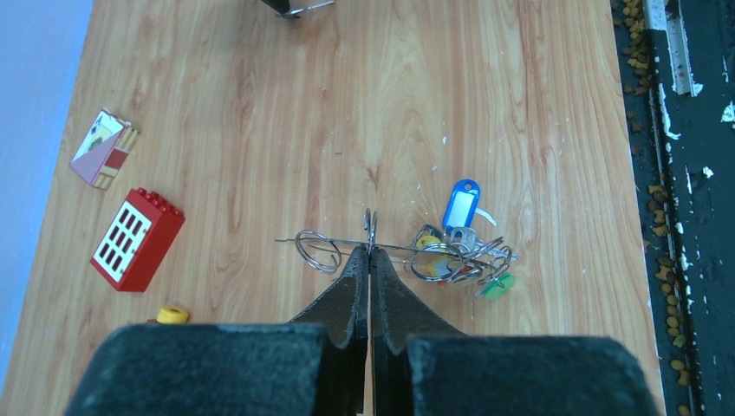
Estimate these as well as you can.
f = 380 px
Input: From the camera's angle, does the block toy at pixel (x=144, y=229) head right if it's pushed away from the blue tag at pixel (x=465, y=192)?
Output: no
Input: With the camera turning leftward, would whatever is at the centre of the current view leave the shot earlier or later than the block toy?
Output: earlier
